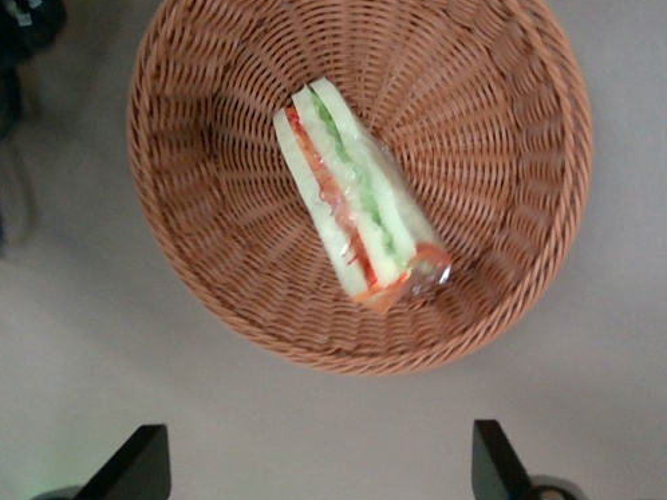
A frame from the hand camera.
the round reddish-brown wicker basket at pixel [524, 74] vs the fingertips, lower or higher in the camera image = higher
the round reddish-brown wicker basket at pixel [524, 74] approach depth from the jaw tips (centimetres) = 17
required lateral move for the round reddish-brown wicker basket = right
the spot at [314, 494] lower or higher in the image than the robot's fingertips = lower
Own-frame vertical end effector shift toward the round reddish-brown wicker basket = up
